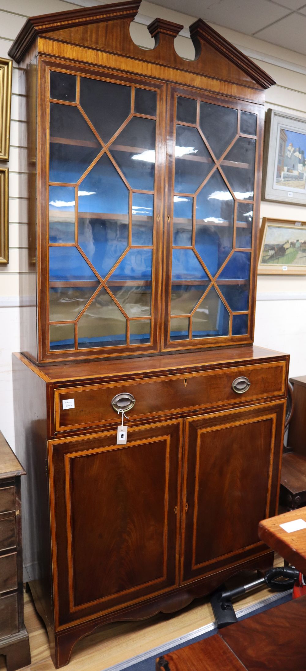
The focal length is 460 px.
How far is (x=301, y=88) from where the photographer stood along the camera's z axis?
2.95m

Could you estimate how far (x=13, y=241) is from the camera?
2152mm

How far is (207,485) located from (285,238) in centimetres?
173

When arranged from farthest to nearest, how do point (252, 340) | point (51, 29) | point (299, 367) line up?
point (299, 367), point (252, 340), point (51, 29)

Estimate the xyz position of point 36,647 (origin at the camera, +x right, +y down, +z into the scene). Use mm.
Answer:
(-508, 1360, 2006)

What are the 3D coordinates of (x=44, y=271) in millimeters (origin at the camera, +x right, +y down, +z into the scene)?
(-436, -257, 1854)

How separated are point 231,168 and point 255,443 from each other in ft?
4.51

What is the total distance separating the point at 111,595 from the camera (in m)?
1.96

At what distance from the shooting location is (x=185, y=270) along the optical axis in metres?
2.21

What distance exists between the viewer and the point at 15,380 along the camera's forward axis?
220 cm

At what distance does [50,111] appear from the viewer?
179cm

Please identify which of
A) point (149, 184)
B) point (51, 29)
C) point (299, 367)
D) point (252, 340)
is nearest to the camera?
point (51, 29)

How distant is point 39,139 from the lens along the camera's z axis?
5.83ft

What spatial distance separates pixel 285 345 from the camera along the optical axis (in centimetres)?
321

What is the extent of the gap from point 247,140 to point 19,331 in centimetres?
149

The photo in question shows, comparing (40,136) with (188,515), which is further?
(188,515)

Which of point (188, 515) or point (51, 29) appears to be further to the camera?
point (188, 515)

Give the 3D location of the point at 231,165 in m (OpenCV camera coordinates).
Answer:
(0.39, -0.85, 2.29)

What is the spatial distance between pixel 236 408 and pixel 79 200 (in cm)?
118

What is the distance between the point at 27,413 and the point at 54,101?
1.28 m

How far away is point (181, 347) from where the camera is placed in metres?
2.23

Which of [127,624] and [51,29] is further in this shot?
[127,624]

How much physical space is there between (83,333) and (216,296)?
0.73m
